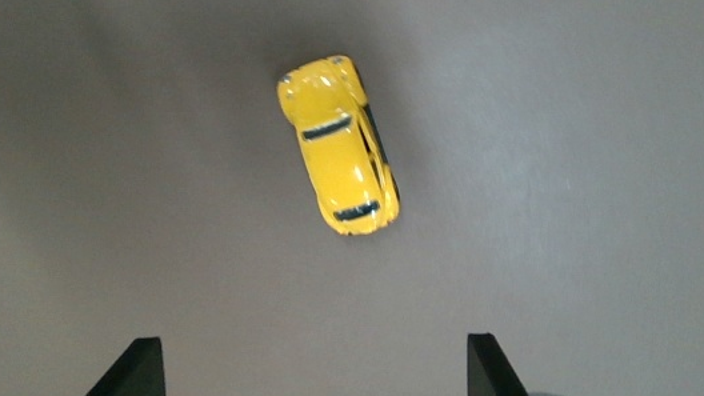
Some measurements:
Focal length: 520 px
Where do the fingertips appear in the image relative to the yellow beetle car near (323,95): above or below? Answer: below
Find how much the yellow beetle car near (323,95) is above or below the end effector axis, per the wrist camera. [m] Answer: 0.078 up
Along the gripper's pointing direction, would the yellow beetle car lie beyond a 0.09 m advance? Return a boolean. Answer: true
